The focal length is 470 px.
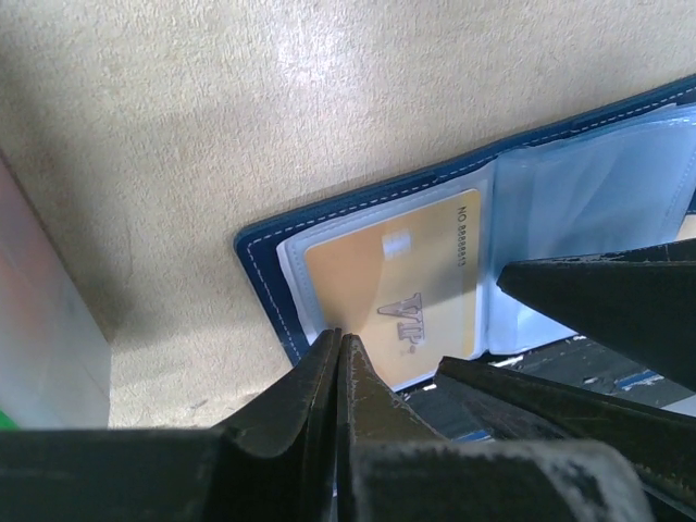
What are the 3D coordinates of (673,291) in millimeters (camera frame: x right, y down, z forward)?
(86, 8, 119)

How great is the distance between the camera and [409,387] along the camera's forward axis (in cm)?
19.3

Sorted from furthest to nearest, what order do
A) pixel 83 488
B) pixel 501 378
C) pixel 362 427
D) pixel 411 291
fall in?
1. pixel 411 291
2. pixel 501 378
3. pixel 362 427
4. pixel 83 488

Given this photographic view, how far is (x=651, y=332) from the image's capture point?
13.2 cm

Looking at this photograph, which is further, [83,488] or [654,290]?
[654,290]

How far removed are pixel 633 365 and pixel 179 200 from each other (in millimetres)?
249

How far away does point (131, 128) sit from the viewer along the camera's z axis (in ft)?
0.34

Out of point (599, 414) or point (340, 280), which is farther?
point (340, 280)

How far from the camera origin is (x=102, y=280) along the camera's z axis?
4.94 inches

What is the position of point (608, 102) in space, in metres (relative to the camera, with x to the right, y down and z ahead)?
(0.078, -0.047, 0.135)

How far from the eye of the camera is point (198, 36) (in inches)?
3.74

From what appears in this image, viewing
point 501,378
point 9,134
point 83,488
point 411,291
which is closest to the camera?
point 83,488

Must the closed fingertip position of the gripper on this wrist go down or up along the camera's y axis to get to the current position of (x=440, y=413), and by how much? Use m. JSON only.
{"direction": "down", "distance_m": 0.043}

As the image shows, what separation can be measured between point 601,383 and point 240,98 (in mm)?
243

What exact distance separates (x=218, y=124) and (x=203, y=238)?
0.03 m

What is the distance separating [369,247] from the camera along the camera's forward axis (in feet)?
0.44

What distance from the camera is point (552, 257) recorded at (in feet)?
0.51

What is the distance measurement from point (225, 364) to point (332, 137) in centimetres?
8.8

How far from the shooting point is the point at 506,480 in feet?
0.10

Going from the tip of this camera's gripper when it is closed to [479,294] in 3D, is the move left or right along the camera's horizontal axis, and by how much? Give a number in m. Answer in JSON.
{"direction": "right", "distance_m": 0.049}

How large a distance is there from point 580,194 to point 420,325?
0.07 m

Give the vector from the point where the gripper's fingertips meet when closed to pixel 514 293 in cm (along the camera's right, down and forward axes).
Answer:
(5.9, -1.5, 1.0)

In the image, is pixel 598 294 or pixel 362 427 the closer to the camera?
pixel 362 427

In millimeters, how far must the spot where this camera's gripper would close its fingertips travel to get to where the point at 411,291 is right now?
28

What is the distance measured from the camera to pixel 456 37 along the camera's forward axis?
0.360 ft

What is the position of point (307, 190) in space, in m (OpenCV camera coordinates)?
(-0.011, -0.019, 0.126)

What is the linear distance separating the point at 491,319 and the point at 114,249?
130 millimetres
